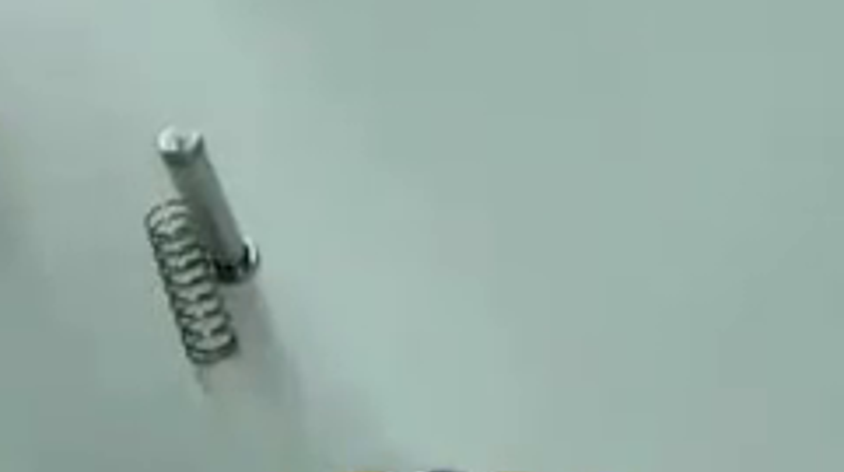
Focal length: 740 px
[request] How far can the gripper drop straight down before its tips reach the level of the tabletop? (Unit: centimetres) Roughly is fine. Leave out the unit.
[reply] 5
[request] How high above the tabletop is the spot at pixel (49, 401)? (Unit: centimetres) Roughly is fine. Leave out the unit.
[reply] 0
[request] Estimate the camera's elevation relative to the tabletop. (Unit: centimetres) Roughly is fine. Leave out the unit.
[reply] 19
